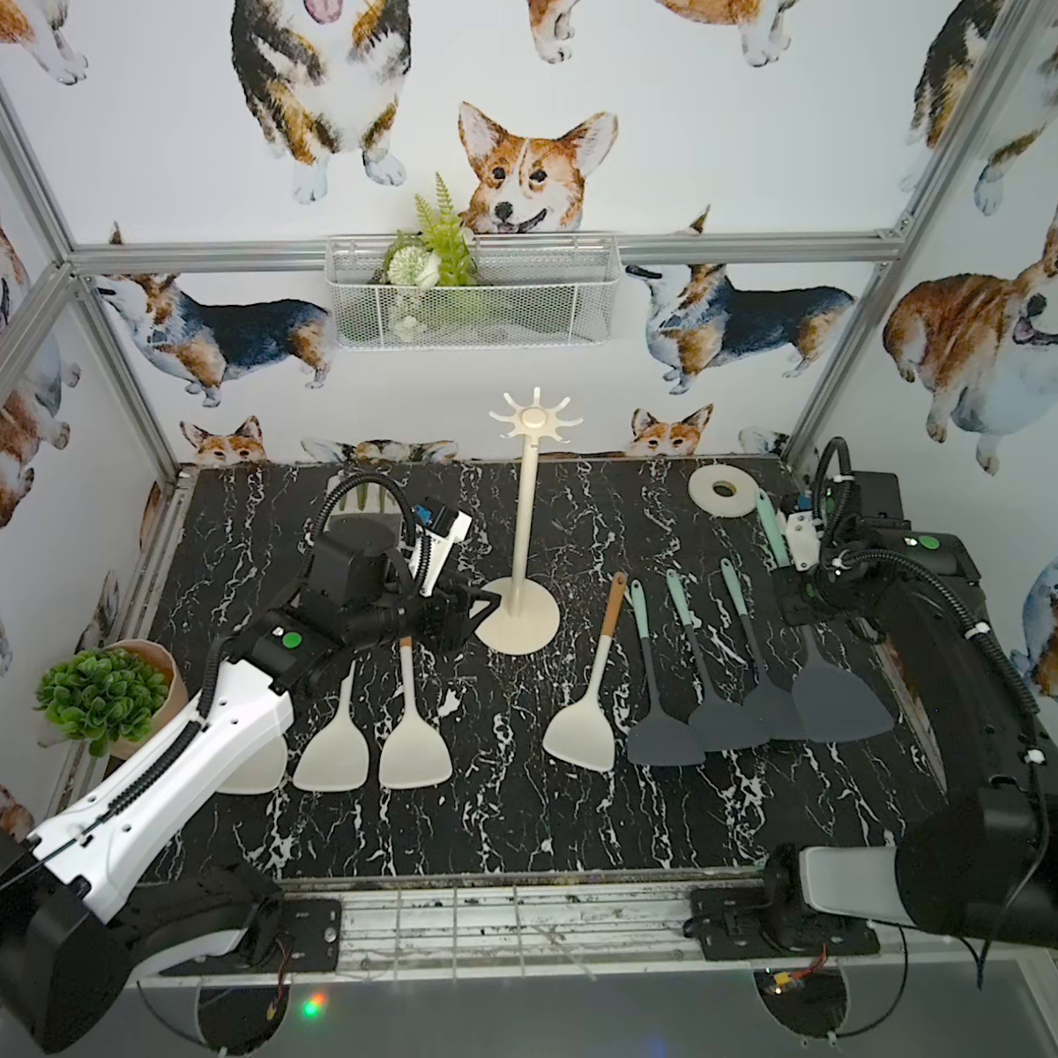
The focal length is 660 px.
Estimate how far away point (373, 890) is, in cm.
80.3
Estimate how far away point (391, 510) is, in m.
1.16
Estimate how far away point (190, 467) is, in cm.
126.6
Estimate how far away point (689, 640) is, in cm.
99.9
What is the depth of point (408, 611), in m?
0.64
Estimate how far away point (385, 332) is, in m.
0.91
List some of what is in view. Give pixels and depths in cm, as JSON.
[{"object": "cream slotted turner wooden handle", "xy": [584, 734], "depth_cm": 88.9}, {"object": "cream spatula wooden handle", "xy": [338, 756], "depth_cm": 87.0}, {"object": "cream spoon wooden handle", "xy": [263, 771], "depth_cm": 84.5}, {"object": "grey turner mint handle", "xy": [712, 722], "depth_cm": 92.2}, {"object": "fern and white flower", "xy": [438, 254], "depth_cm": 83.1}, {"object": "white tape roll", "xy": [718, 489], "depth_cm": 119.0}]
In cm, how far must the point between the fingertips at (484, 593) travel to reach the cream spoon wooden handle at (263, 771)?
38.4
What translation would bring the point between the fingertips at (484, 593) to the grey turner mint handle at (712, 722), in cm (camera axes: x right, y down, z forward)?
32.7, 20.0, 18.4
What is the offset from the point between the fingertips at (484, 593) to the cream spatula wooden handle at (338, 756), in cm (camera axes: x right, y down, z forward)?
-18.8, 23.0, 13.2
